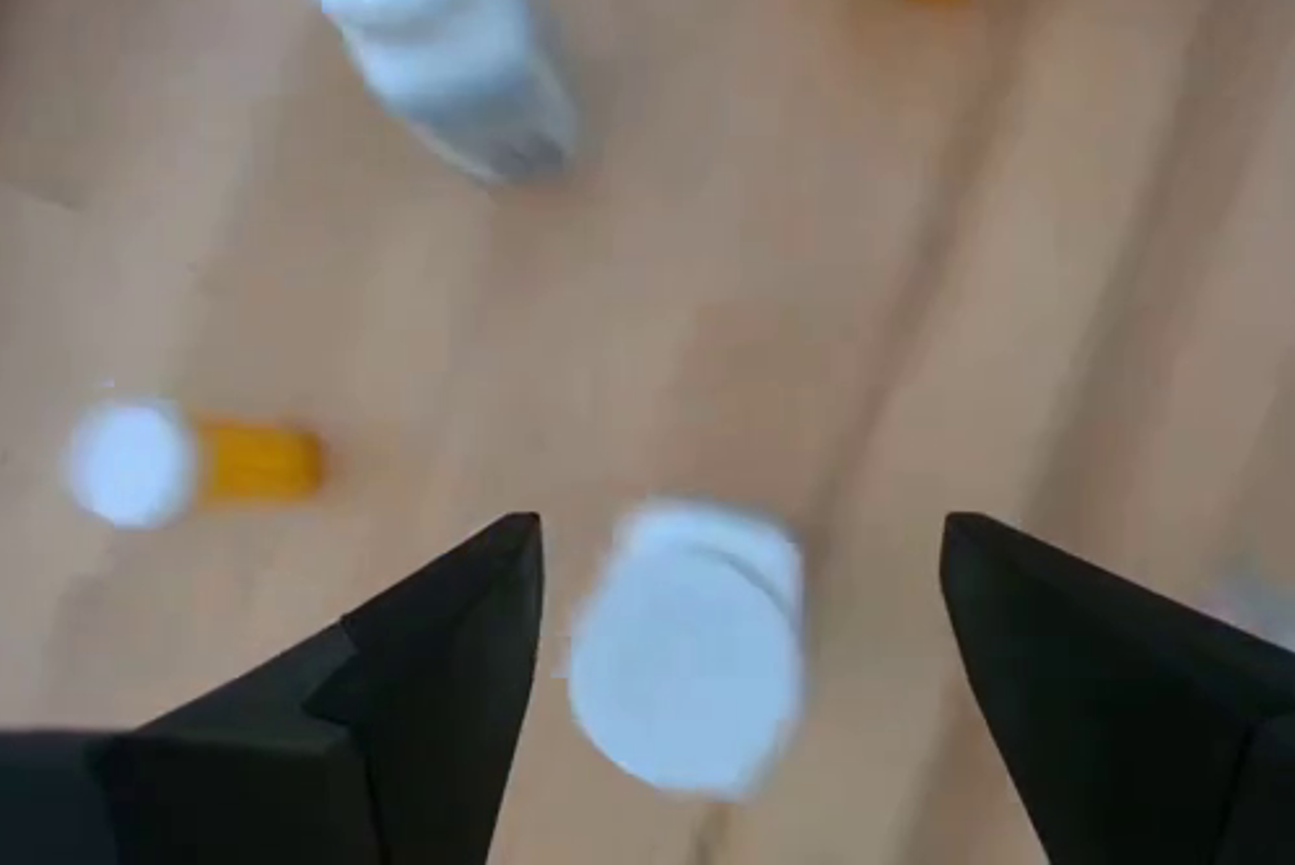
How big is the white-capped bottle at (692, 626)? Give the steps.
Real span ≈ 5.2 cm
Opposite edges: (665, 787), (714, 506)
Span in pixels = √((714 − 665)² + (787 − 506)²) = 285 px
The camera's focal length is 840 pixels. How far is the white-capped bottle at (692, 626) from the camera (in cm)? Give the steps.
Depth = focal length × real span / span in pixels = 840 × 5.2 / 285 = 15.3 cm
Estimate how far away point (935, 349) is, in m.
0.219
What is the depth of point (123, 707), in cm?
24.3
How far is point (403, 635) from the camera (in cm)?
7.1
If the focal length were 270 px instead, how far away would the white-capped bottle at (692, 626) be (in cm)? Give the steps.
Depth = focal length × real span / span in pixels = 270 × 5.2 / 285 = 4.9 cm
